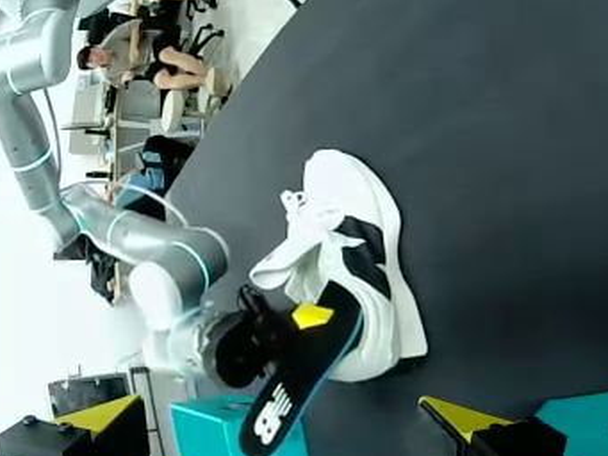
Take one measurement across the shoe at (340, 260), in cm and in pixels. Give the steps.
True size ≈ 25.1 cm
Edges: (284, 192), (418, 354)
Apparent size = sqrt((418 - 284)^2 + (354 - 192)^2) = 210 px
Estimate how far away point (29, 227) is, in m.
2.798
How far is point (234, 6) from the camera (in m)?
2.544
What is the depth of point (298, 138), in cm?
58.9
